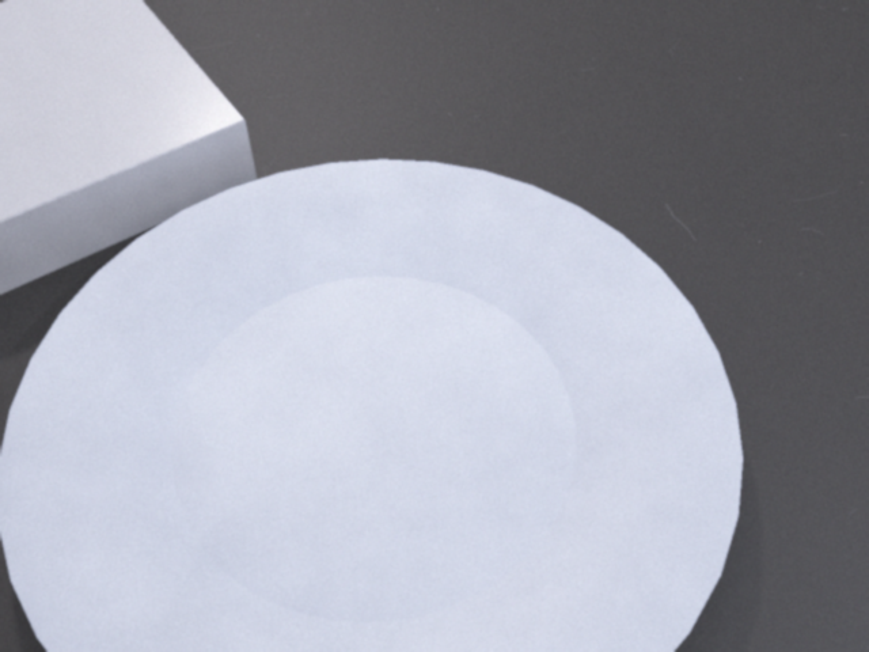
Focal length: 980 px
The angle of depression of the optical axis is 52 degrees.
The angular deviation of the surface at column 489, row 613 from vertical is 68 degrees.
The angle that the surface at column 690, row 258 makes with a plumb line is 90 degrees.
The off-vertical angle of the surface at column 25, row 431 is 79 degrees.
